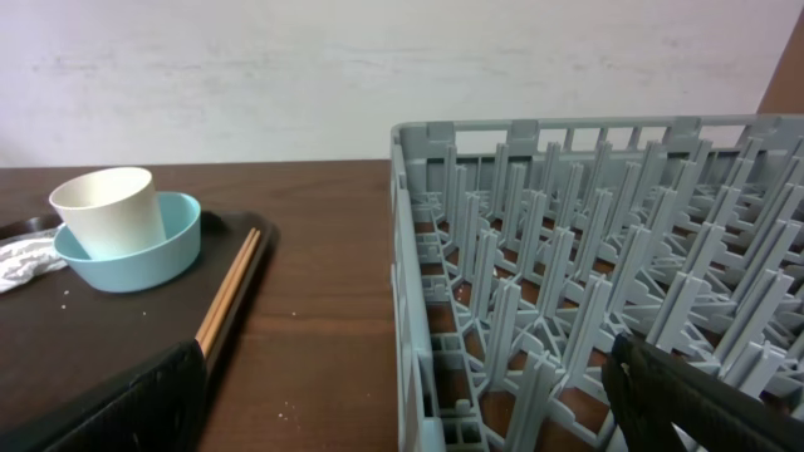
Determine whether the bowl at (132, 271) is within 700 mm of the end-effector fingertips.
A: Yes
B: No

A

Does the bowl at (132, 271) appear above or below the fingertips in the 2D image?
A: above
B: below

A

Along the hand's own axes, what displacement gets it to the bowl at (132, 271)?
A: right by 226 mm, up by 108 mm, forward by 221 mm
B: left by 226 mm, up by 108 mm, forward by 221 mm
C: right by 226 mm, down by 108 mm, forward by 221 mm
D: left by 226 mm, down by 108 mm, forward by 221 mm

D

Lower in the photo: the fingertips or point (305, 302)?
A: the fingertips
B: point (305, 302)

A

